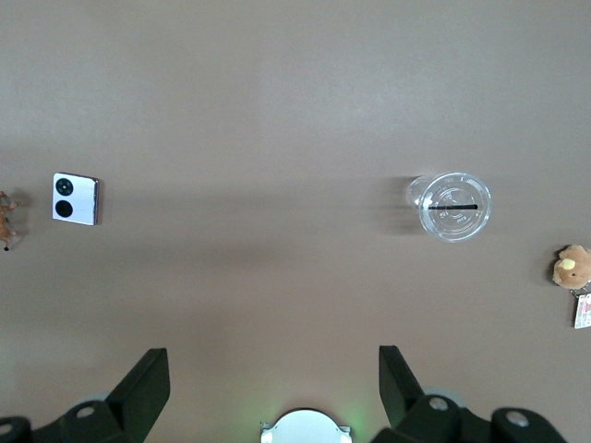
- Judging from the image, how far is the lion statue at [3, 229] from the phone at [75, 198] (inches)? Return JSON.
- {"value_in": 5.9}
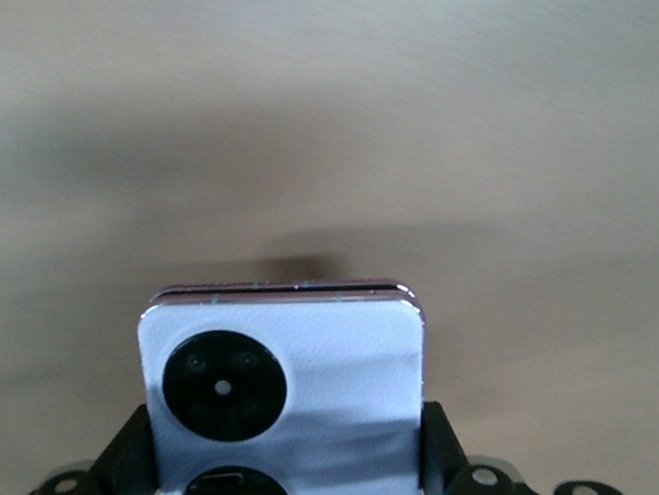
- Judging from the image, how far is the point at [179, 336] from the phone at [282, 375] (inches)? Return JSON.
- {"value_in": 1.1}
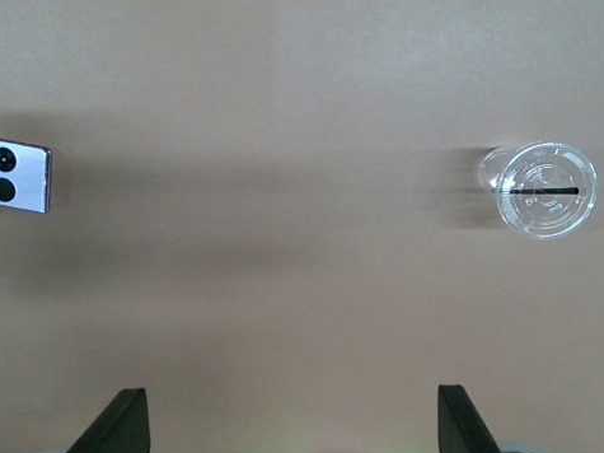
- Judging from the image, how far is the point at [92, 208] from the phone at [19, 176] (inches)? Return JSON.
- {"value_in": 3.7}
